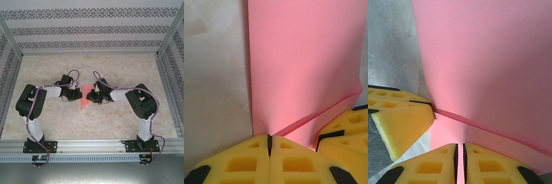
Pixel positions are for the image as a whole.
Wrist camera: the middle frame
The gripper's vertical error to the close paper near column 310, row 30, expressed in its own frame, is 2 inches up.
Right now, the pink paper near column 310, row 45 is 2 inches from the gripper tips.
